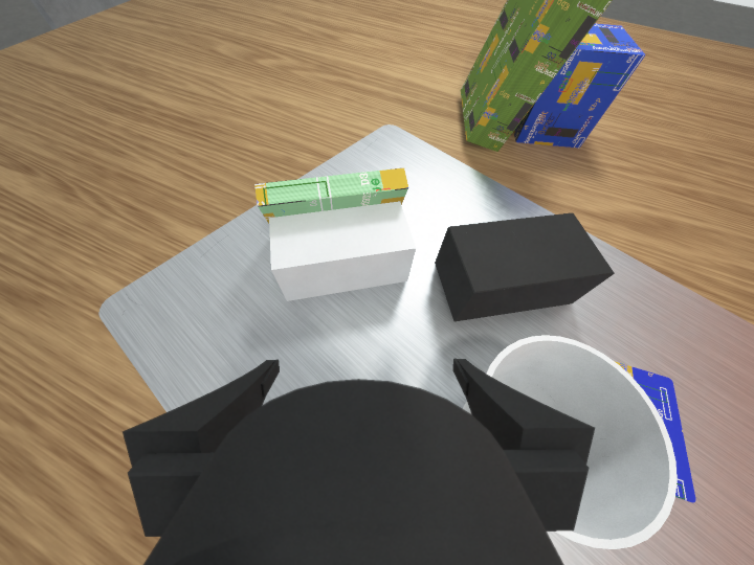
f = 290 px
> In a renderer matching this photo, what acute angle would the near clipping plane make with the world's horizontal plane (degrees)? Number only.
30
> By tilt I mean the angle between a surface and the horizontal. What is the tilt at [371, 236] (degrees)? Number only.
0
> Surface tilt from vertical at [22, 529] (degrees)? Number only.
90
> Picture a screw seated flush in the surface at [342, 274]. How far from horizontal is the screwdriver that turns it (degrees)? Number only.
0
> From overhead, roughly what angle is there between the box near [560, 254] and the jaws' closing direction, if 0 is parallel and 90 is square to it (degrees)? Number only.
9
